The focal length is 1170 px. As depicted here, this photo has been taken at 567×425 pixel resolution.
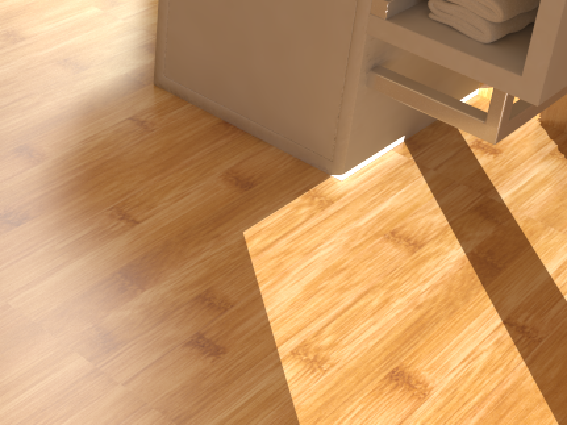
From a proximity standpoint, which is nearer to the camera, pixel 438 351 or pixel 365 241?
pixel 438 351

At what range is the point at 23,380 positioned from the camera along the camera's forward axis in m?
1.65

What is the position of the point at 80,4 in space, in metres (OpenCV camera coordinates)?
(-0.47, -0.48, 2.66)

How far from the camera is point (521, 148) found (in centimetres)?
234

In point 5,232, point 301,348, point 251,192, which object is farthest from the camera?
point 251,192

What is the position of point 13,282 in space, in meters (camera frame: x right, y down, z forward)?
(-0.42, 0.11, 1.82)

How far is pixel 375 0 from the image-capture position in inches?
76.9

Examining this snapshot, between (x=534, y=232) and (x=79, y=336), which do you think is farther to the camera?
(x=534, y=232)

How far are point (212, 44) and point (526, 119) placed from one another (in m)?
0.61

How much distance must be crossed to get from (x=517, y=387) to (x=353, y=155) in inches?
22.8

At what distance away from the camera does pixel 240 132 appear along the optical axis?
227 cm

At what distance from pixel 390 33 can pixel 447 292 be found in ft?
1.45

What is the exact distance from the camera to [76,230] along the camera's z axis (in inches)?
76.7

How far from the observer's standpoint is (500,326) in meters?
1.88

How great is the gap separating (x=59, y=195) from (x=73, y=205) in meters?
0.04

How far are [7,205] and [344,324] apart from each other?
24.2 inches

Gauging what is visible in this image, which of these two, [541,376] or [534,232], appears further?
[534,232]

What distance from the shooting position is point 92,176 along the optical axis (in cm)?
209

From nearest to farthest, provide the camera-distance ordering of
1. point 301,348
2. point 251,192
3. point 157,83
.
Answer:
point 301,348
point 251,192
point 157,83

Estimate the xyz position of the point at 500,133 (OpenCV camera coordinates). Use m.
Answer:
(0.36, -0.13, 1.96)

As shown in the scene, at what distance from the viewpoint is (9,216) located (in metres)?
1.96

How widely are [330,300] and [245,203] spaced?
0.29 m

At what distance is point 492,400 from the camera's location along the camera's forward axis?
5.69 ft
